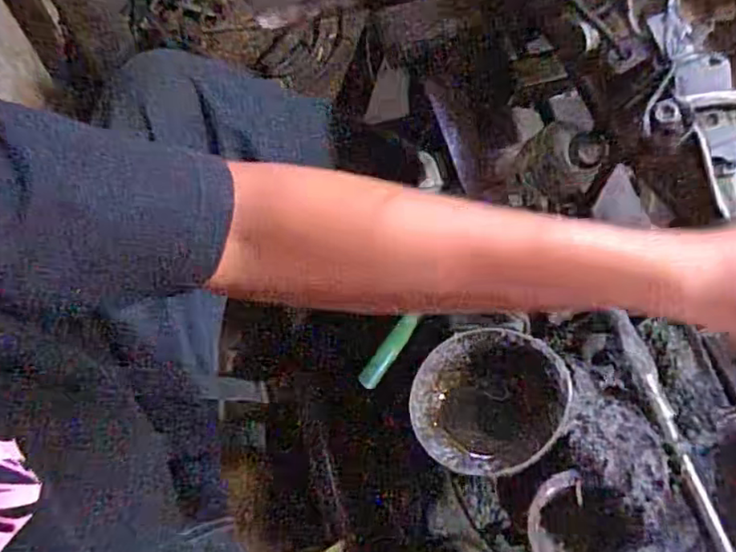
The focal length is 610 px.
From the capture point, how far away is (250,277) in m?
0.335

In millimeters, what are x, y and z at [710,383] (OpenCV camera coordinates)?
(320, 101, 569)

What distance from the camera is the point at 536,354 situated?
0.495 metres

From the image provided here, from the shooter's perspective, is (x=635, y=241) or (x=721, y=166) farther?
(x=721, y=166)

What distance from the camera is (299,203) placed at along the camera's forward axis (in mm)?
320

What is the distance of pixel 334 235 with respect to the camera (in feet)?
1.035

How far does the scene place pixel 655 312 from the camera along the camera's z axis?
28.7 centimetres

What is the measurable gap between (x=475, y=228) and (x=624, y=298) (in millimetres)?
77

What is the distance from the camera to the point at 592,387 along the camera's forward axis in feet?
1.583

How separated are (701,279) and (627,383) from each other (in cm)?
23.1

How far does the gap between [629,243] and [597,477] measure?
25.5 cm

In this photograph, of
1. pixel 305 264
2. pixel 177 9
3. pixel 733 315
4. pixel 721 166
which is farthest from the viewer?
pixel 177 9

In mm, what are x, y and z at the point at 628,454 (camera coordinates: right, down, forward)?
(195, 134, 458)

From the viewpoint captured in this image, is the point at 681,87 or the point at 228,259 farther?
the point at 681,87

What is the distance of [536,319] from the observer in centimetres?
50.7

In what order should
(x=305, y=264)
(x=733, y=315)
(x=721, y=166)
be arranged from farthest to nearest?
(x=721, y=166) > (x=305, y=264) > (x=733, y=315)

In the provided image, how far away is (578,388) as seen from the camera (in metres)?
0.486

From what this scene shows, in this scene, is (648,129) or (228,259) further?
(648,129)

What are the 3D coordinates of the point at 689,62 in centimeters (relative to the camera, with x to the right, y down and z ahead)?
(24.2, -16.1, 45.9)

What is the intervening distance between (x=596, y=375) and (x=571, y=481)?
0.281ft

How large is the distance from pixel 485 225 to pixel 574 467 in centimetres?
26.4

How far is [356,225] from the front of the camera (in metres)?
0.311

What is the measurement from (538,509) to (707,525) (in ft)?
0.388
